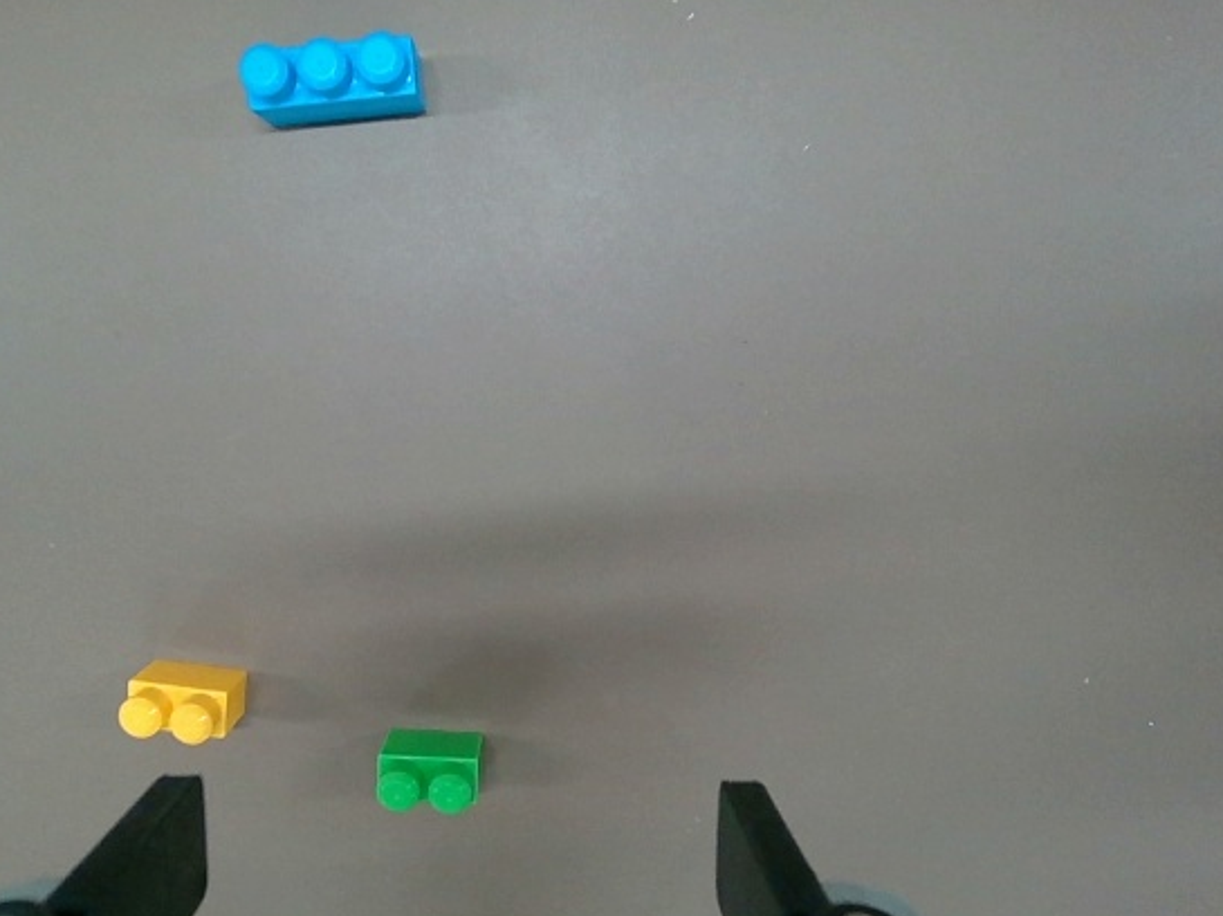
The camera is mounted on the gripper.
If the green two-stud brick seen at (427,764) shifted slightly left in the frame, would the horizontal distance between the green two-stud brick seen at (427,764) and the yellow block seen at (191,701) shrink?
Yes
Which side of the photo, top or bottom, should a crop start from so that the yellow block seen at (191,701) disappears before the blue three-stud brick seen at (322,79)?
Bottom
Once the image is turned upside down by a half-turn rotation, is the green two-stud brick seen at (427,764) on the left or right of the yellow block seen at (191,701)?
Left
